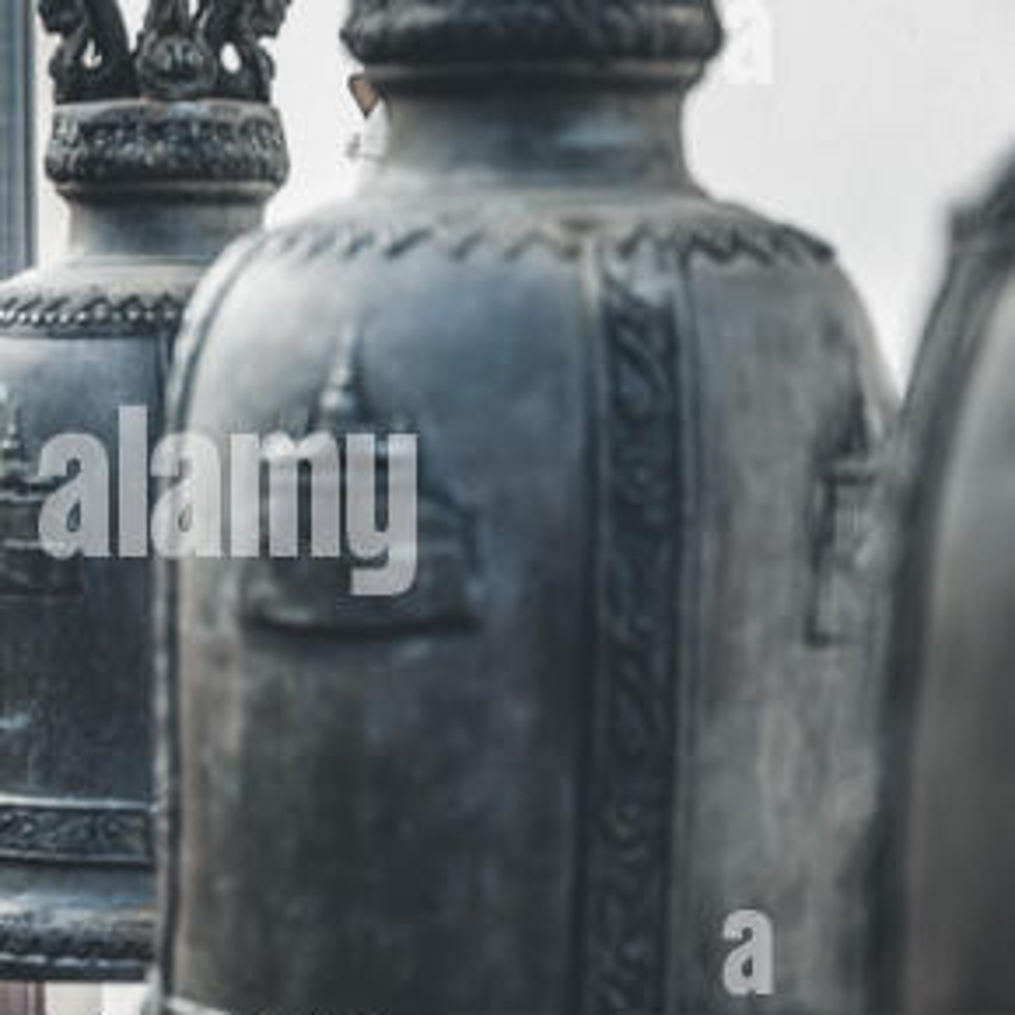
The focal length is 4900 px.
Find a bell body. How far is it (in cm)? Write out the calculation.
Pixel: (530, 593)
Opposite edges: (481, 1006), (586, 96)
Apparent span = √((586 - 481)² + (1006 - 96)²) = 916 px
Actual span ≈ 48.2 cm
Depth = focal length · actual span / apparent span = 4900 · 48.2 / 916 = 257.8 cm
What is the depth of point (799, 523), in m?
2.603
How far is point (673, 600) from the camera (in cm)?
255.3
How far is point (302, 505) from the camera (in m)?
2.568
